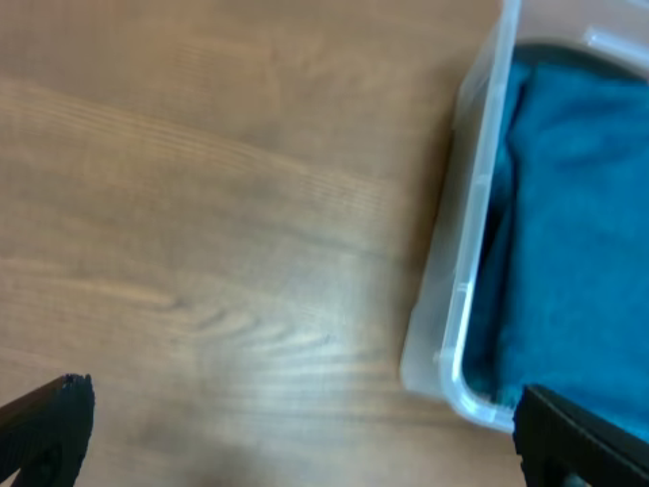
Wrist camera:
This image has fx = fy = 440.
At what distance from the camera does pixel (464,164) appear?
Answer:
Approximately 394 millimetres.
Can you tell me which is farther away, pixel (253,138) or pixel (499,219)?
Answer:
Pixel (253,138).
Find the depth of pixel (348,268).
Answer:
Approximately 412 millimetres.
